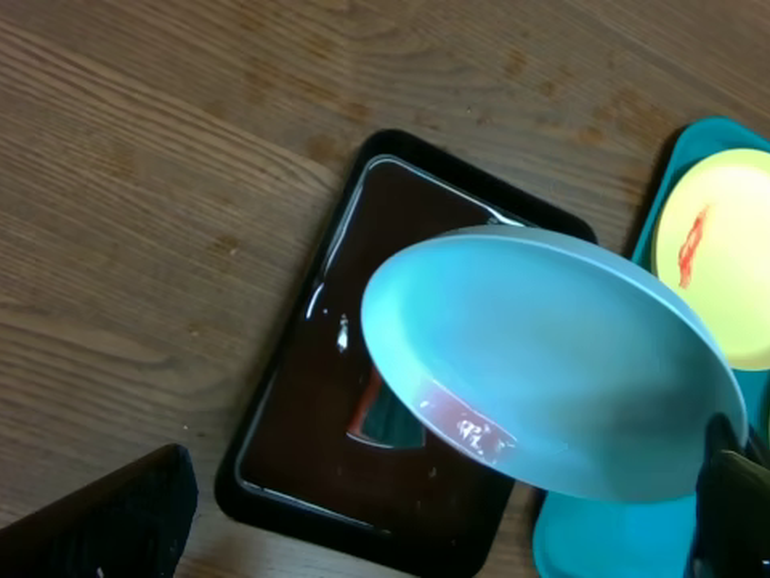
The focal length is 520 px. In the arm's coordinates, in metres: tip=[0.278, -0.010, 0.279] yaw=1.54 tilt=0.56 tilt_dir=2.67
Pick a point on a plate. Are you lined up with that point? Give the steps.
Plate: at (551, 360)
Where the gripper would land: (341, 355)
Gap right in the picture ~ 0.091 m
Gap up in the picture ~ 0.008 m
Picture right, in the arm's axes = (cos(yaw), sin(yaw)) = (cos(1.54), sin(1.54)) = (0.031, 1.000)
Picture up, in the arm's axes = (-sin(yaw), cos(yaw)) = (-1.000, 0.031)
Move = gap right * picture right + gap up * picture up = 0.091 * (0.031, 1.000) + 0.008 * (-1.000, 0.031) = (-0.005, 0.091) m
Goal = tip + move = (0.278, -0.010) + (-0.005, 0.091) = (0.273, 0.081) m
Distance to move = sqrt((-0.005)**2 + 0.091**2) = 0.091 m
Lined up (within 0.02 m)? 0.091 >= 0.02, so no
